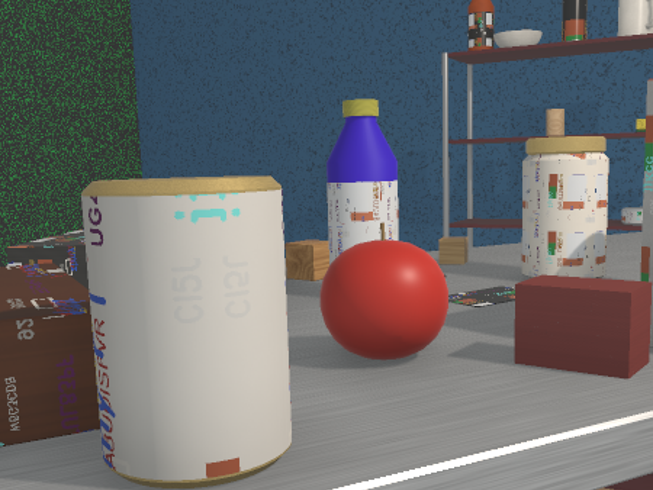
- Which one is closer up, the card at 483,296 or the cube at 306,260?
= card
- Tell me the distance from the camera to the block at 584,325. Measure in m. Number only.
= 0.397
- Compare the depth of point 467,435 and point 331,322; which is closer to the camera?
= point 467,435
